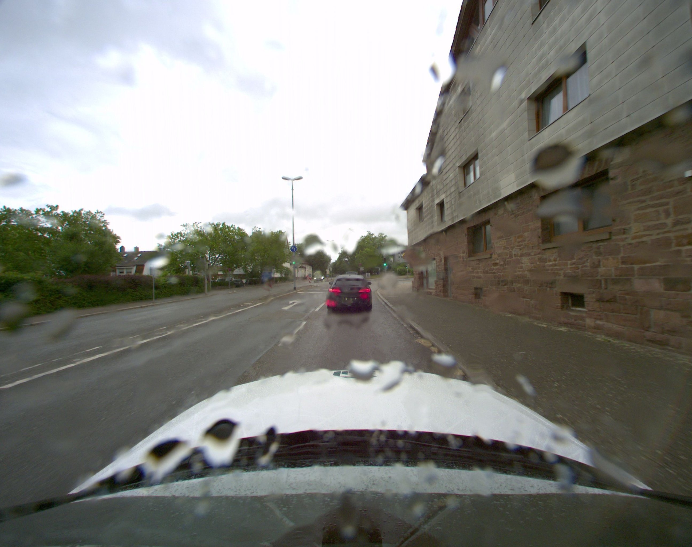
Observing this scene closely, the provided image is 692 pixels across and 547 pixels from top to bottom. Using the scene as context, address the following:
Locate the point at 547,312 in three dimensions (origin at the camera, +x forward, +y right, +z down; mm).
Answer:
(6397, 4873, 995)

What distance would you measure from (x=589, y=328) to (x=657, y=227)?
7.16ft

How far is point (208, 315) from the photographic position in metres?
9.68

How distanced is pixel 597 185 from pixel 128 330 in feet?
39.5

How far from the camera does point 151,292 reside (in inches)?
761

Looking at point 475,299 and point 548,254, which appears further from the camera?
point 475,299

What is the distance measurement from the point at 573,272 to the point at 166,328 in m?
10.6

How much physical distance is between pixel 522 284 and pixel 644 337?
9.81 feet

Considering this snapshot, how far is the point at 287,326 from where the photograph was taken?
7.62m

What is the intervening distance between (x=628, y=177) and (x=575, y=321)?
2.93 m

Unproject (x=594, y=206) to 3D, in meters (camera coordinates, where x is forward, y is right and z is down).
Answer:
(5.47, 5.14, -1.37)

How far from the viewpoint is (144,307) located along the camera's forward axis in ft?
49.8

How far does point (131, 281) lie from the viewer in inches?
694

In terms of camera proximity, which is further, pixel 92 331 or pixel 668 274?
pixel 92 331

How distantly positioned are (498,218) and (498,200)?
0.54m

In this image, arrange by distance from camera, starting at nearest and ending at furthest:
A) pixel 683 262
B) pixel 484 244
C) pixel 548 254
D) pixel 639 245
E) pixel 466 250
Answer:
pixel 683 262 < pixel 639 245 < pixel 548 254 < pixel 484 244 < pixel 466 250

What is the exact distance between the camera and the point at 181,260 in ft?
139

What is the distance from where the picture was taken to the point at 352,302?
32.8 feet

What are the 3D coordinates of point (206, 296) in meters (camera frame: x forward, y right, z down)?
(22.11, -12.31, 2.07)

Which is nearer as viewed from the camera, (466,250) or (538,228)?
(538,228)

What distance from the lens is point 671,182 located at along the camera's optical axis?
13.1 feet

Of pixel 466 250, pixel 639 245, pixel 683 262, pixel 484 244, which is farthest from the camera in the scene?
pixel 466 250

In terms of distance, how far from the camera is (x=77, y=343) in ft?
20.1
